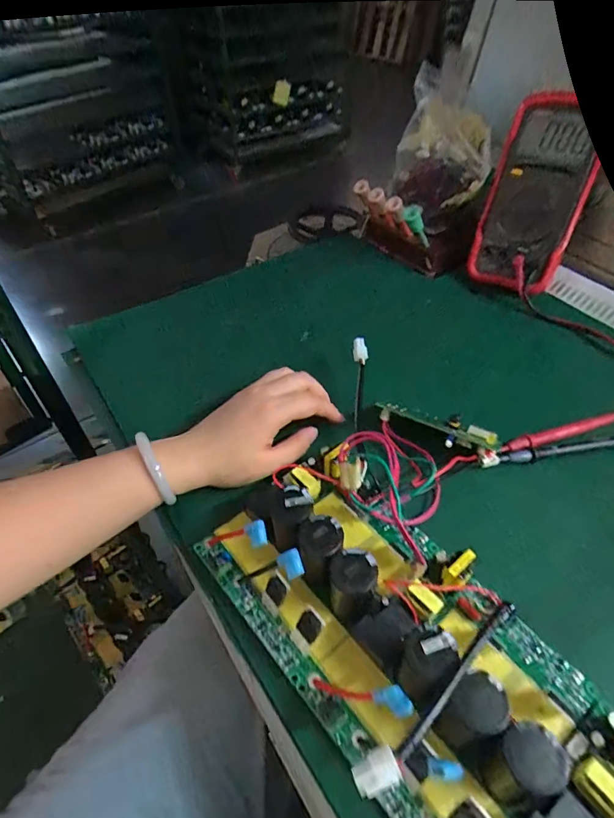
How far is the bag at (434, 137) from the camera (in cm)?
56.1
